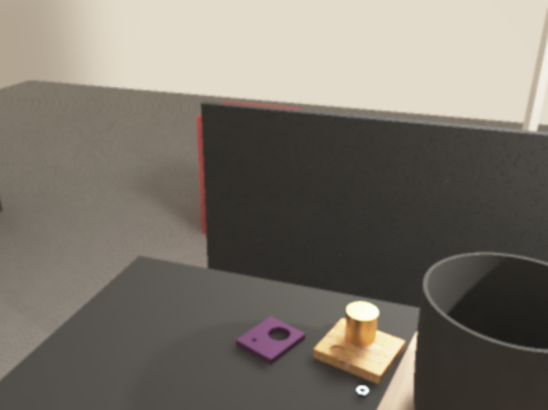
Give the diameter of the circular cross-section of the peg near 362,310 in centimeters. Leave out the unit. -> 4.3
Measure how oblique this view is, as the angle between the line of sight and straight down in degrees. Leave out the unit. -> 66
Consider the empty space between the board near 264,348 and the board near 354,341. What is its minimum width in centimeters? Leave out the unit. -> 2.9
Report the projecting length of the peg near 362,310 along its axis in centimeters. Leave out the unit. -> 4.3
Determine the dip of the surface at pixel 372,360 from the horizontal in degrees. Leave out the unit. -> 0
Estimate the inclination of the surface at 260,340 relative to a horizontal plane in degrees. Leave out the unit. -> 0
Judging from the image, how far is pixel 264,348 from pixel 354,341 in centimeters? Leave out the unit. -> 12.2
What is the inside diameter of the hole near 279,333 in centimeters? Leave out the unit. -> 3.2
